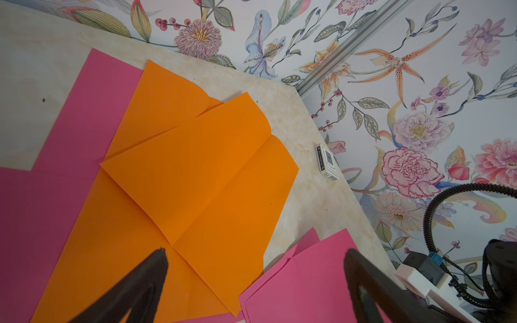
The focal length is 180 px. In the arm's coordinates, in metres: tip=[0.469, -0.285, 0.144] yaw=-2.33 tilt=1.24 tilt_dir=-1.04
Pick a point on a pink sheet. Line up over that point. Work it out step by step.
Pink sheet: pixel (44, 195)
Going straight down, the gripper lands at: (169, 282)
Error right in the image ≈ -0.116 m
Error up in the image ≈ 0.048 m
Image right, in the arm's axes = (cos(yaw), sin(yaw)) = (cos(-2.33), sin(-2.33)) = (-0.688, -0.725)
Image up, in the arm's axes = (-sin(yaw), cos(yaw)) = (0.725, -0.688)
Move = error right * image right + error up * image up = -0.116 * (-0.688, -0.725) + 0.048 * (0.725, -0.688) = (0.115, 0.051) m
New position = tip + move = (0.469, -0.285) + (0.115, 0.051) = (0.584, -0.234) m
Length of the move = sqrt(0.115^2 + 0.051^2) = 0.126 m
Lined up before moving (within 0.02 m)? 0.126 >= 0.02, so no
